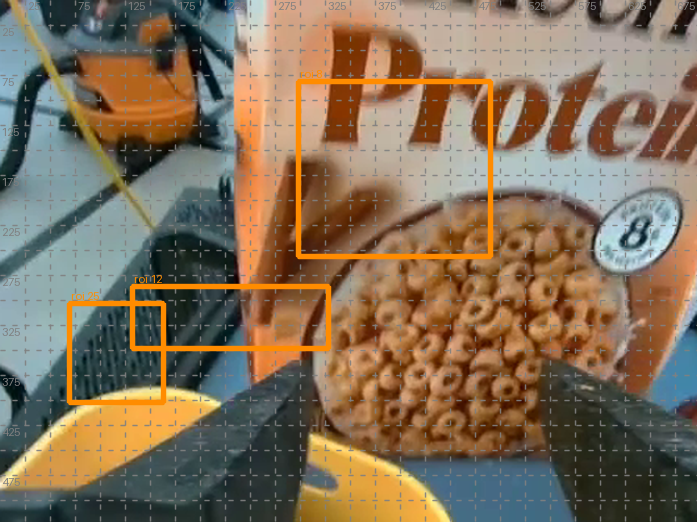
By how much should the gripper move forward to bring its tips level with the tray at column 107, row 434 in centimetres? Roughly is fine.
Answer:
It's 6 centimeters.
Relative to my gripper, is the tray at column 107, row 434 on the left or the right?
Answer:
Easy: left.
